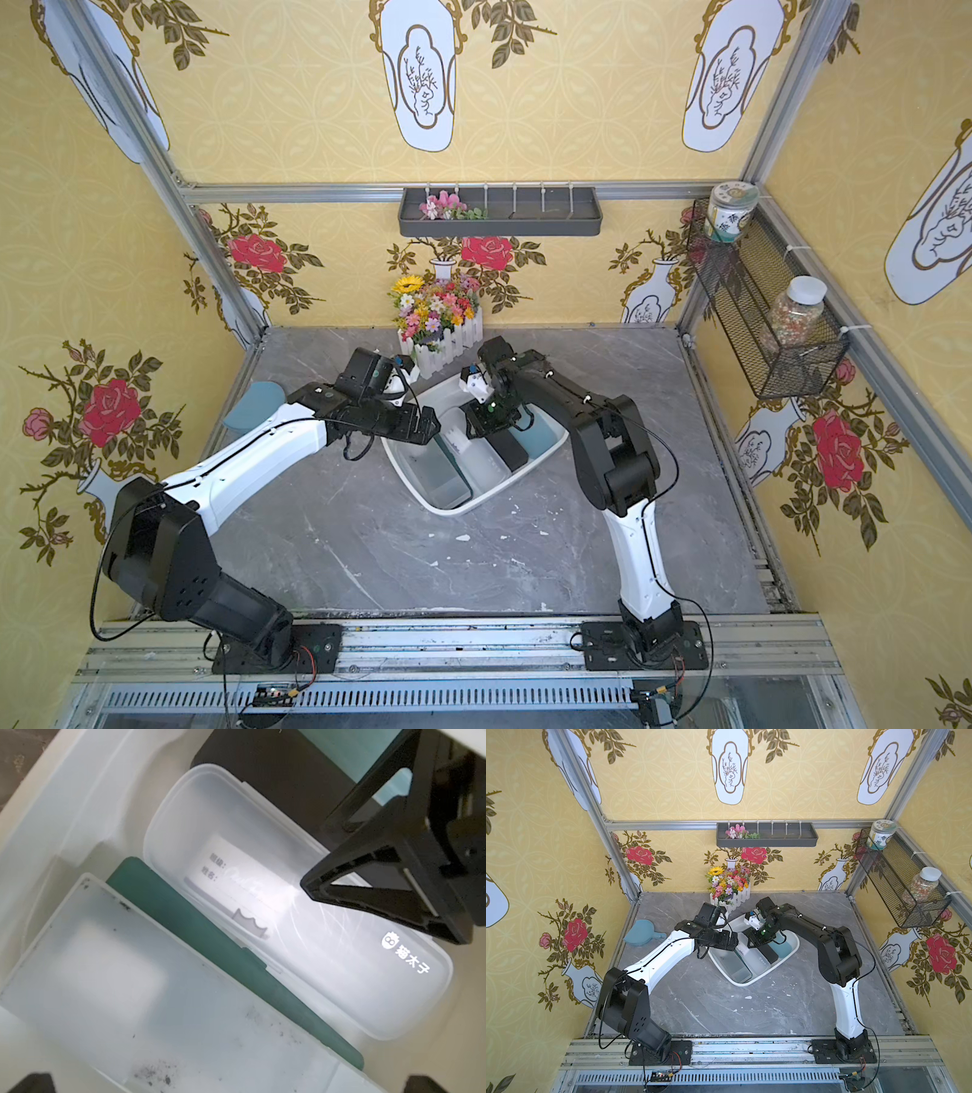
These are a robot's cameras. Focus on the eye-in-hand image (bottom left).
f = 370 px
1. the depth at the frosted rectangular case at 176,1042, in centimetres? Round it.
19 centimetres or so.
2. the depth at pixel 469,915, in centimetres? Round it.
16 centimetres or so.
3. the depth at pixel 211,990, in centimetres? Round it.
20 centimetres or so.
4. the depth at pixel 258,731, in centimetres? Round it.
24 centimetres or so.
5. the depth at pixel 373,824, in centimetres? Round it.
16 centimetres or so.
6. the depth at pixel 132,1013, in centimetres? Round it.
18 centimetres or so.
